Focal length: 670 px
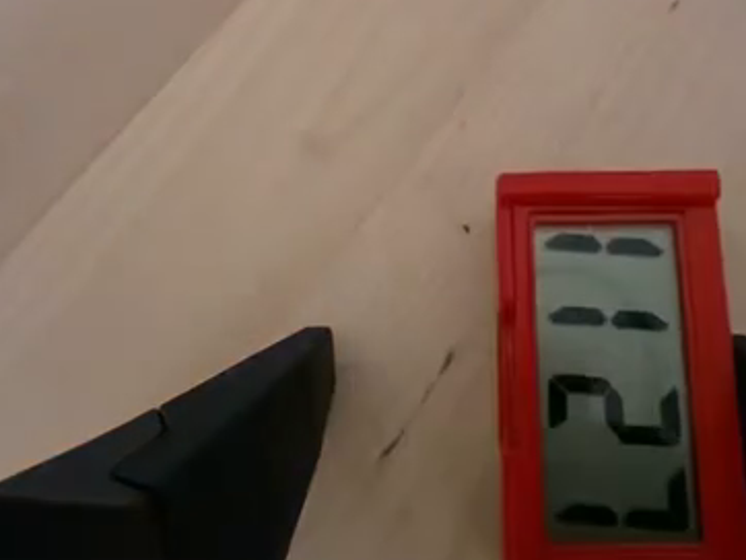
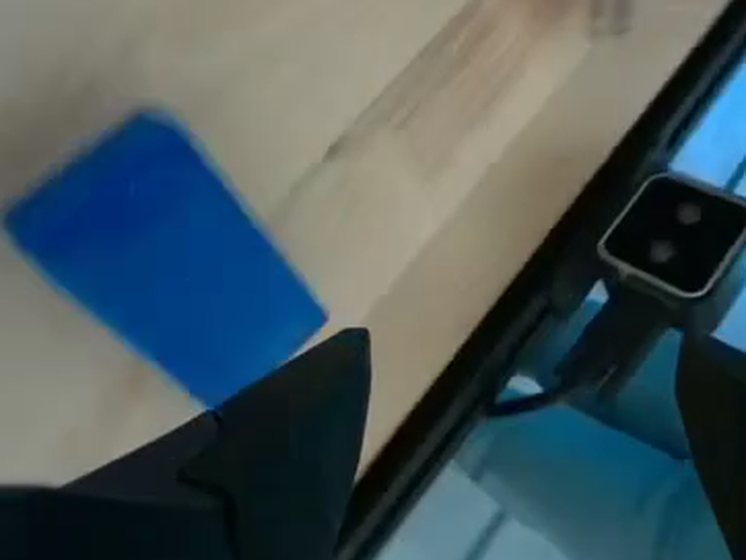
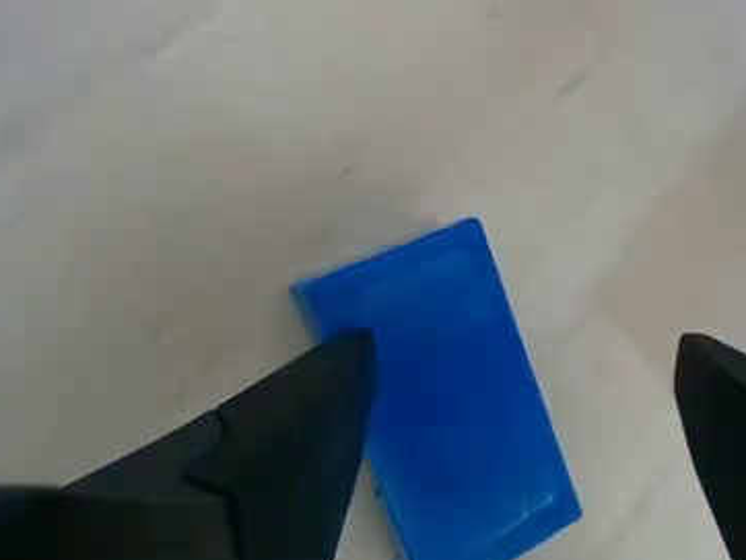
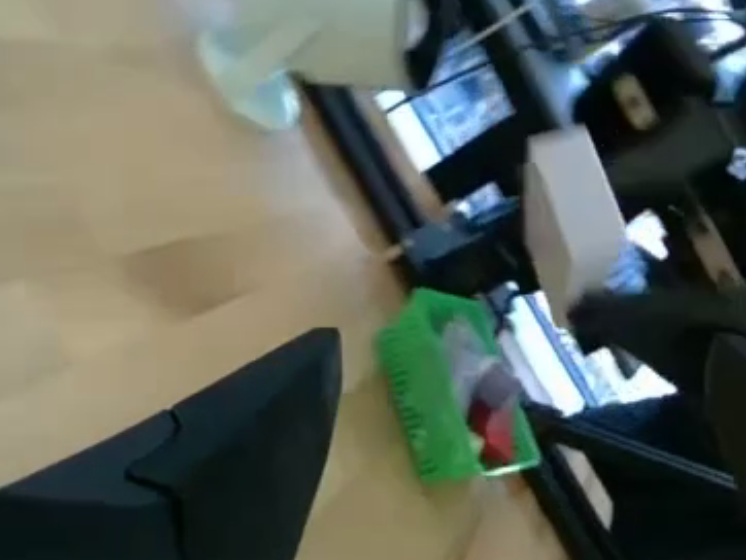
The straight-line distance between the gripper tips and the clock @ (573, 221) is 6.7 cm.
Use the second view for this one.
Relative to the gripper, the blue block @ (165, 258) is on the left.
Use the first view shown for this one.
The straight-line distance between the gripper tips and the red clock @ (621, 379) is 1.8 cm.
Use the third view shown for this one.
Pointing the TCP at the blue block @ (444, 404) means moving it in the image down.
